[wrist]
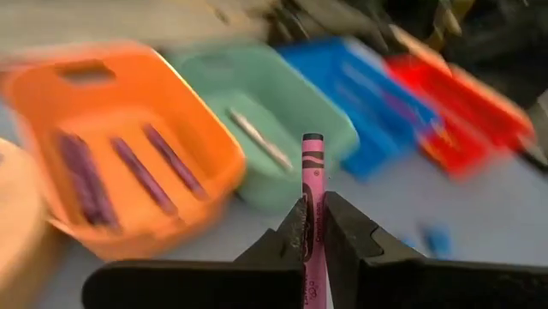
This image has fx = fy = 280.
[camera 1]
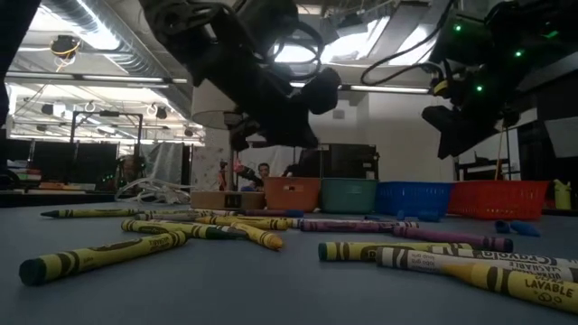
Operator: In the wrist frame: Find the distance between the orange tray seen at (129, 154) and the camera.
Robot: 0.216 meters
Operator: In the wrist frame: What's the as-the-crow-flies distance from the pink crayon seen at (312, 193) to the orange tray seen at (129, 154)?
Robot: 0.174 meters
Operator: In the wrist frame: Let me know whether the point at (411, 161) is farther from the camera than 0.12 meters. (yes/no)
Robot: yes
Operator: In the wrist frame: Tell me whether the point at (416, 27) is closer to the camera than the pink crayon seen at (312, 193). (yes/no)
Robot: no
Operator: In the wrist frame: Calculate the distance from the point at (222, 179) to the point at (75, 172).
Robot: 0.113 meters
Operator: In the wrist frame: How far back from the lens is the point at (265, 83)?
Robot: 0.291 meters
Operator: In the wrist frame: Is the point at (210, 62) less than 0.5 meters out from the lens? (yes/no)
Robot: yes
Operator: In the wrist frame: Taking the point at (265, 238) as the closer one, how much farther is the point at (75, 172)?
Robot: 0.125 meters
